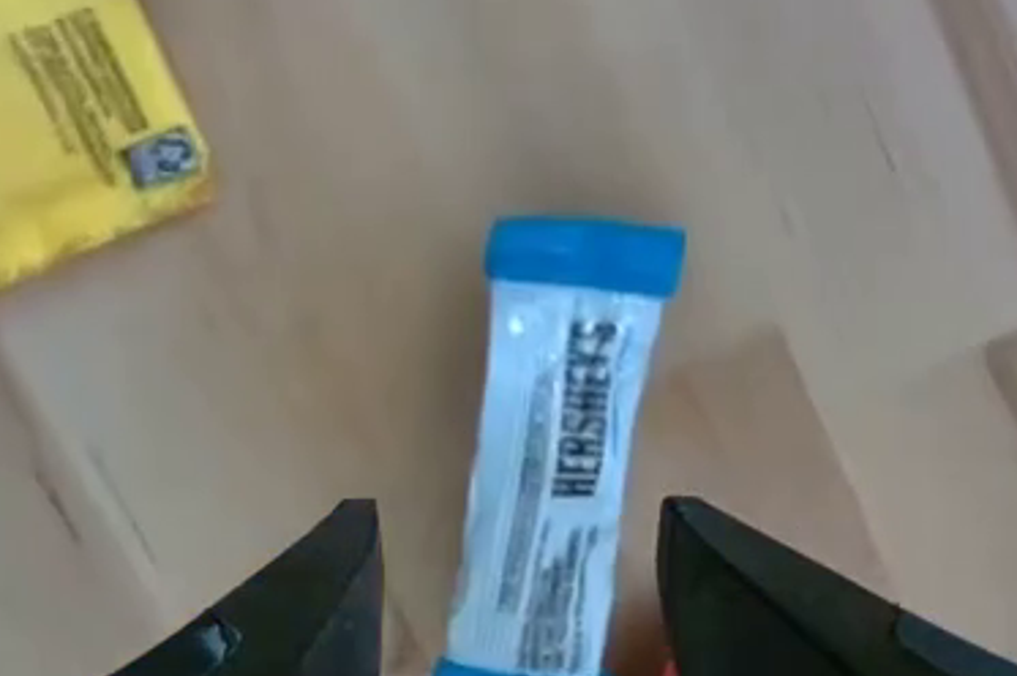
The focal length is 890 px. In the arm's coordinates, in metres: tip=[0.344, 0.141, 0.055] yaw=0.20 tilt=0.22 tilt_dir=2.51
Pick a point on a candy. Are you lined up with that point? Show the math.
Candy: pixel (560, 472)
Spot straight below the gripper: (560, 455)
Gap right in the picture ≈ 0.000 m
Gap up in the picture ≈ -0.003 m
Picture right, in the arm's axes = (cos(yaw), sin(yaw)) = (cos(0.20), sin(0.20)) = (0.980, 0.199)
Picture up, in the arm's axes = (-sin(yaw), cos(yaw)) = (-0.199, 0.980)
Move = gap right * picture right + gap up * picture up = 0.000 * (0.980, 0.199) + (-0.003) * (-0.199, 0.980) = (0.001, -0.003) m
Target = tip + move = (0.344, 0.141) + (0.001, -0.003) = (0.345, 0.138) m
Length of the move = sqrt(0.001^2 + (-0.003)^2) = 0.003 m
Lined up (within 0.02 m)? 0.003 < 0.02, so yes
